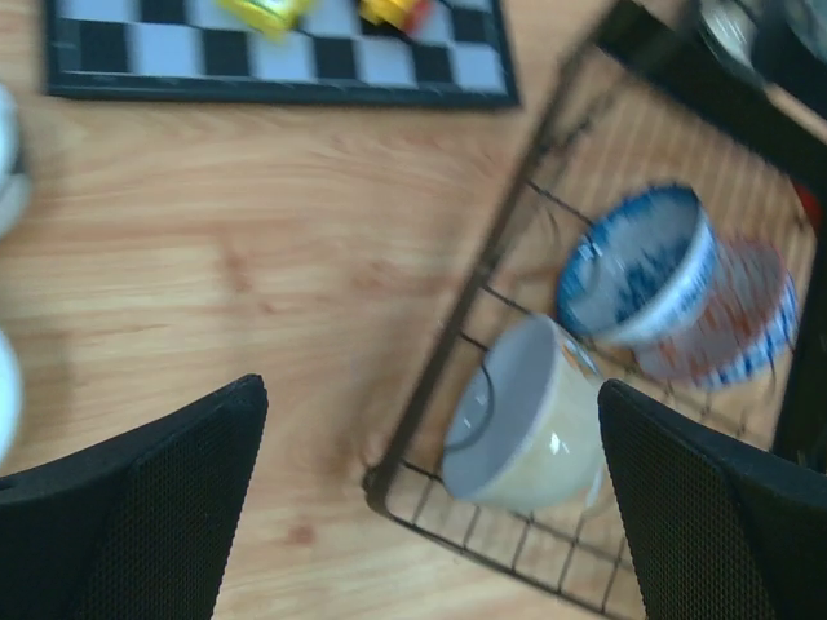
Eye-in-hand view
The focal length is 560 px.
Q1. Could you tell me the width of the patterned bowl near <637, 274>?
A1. approx. 4.5 inches

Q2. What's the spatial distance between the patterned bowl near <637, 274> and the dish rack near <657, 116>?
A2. approx. 7.1 inches

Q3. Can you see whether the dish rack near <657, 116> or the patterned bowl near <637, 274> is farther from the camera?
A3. the dish rack

